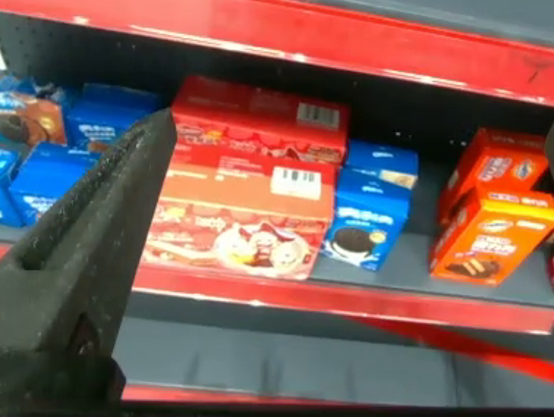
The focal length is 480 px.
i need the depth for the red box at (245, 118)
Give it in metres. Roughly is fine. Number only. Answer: 0.64
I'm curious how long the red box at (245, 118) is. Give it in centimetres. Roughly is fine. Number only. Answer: 23
